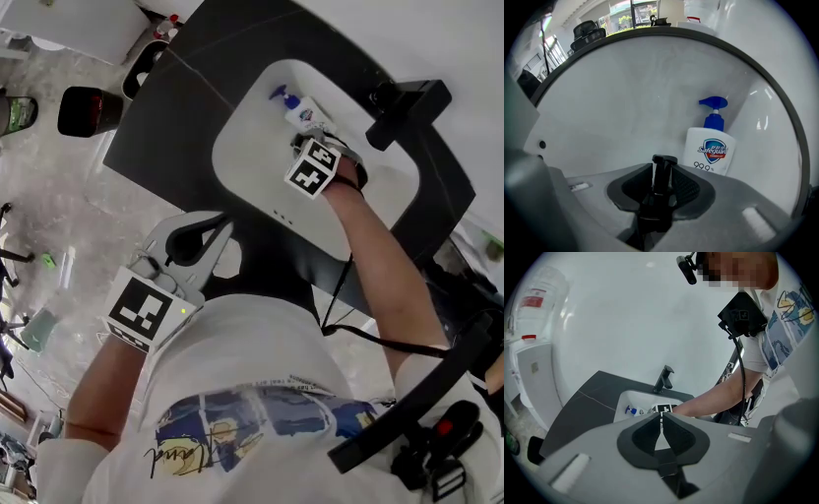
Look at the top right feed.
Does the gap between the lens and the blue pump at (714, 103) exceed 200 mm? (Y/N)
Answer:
N
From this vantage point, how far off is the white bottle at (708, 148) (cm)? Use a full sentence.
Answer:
Seen from the camera, the white bottle at (708, 148) lies at a depth of 8.1 cm.
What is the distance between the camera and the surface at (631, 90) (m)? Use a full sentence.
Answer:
In camera coordinates, the surface at (631, 90) has a depth of 0.124 m.
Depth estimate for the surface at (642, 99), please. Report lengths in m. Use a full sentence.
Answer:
The range from the camera to the surface at (642, 99) is 0.128 m.
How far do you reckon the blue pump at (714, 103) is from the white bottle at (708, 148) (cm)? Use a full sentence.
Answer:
Measured in 3D, the distance from the blue pump at (714, 103) to the white bottle at (708, 148) is 7.6 cm.
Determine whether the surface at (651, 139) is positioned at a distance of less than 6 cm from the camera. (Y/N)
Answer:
N
